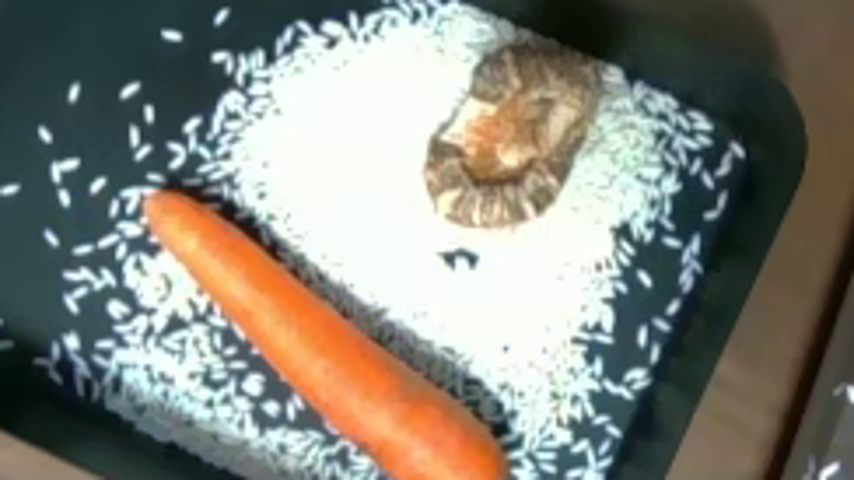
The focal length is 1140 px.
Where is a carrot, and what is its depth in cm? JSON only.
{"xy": [376, 401], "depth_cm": 33.8}
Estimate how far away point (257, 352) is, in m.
0.360
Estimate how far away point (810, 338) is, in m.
0.363
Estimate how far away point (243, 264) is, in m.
0.346
